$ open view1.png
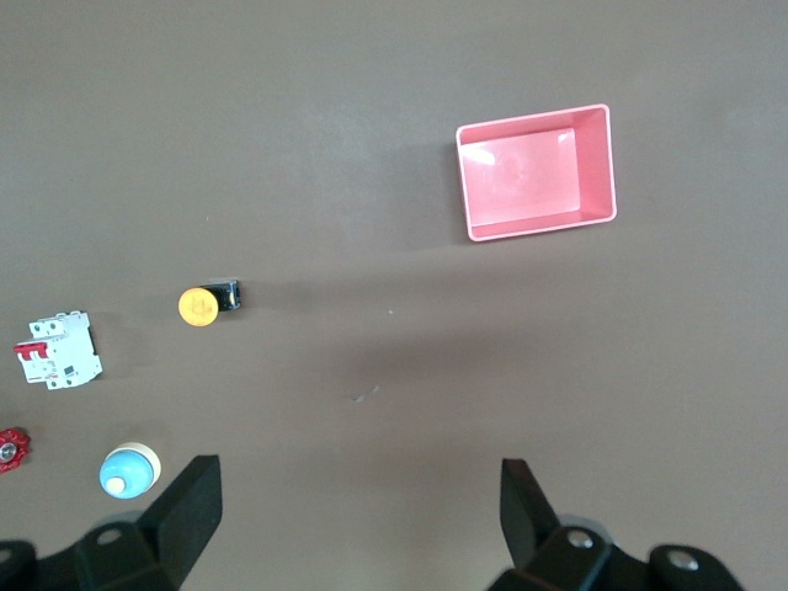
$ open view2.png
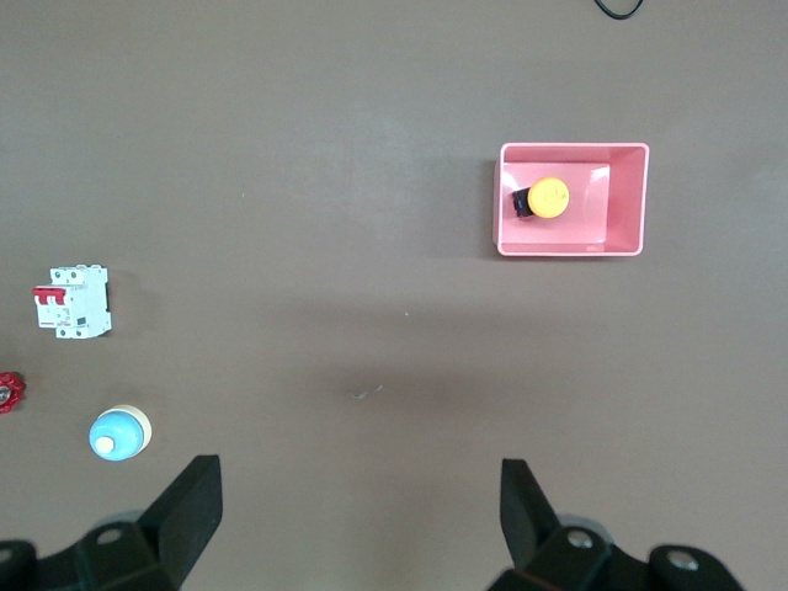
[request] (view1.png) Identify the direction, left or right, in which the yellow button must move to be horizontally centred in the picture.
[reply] Right
